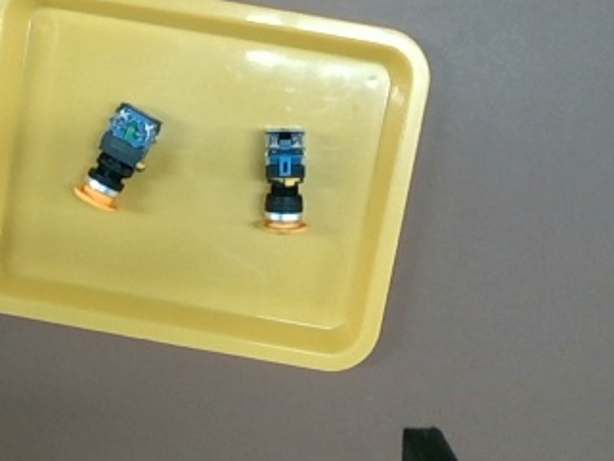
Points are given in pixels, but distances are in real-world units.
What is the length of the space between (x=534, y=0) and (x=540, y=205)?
0.156m

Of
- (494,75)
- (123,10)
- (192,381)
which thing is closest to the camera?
(123,10)

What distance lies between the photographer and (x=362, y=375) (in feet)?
2.009

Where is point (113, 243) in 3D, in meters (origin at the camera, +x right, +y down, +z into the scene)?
(-0.155, 0.011, 0.585)

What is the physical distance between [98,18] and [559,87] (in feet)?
1.168

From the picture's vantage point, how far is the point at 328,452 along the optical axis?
62.4cm

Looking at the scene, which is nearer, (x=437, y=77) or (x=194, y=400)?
(x=437, y=77)

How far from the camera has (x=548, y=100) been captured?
575 mm

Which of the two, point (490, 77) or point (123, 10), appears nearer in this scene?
point (123, 10)

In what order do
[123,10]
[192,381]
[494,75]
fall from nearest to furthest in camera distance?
1. [123,10]
2. [494,75]
3. [192,381]

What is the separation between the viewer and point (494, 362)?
2.015ft

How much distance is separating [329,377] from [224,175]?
184mm

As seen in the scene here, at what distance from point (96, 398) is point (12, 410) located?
0.073 m

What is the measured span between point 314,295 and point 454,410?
14.7 cm

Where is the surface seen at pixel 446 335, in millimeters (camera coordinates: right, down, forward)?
(109, 82, 608)

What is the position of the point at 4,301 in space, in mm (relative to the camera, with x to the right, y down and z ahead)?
(-236, 56, 564)

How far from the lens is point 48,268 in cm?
58.6

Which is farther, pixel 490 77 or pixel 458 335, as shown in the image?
pixel 458 335

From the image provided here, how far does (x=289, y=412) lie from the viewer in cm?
61.6

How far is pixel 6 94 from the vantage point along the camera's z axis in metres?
0.544

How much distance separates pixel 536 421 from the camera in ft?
2.050

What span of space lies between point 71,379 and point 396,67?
1.184 ft

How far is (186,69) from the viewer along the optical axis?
1.838 ft
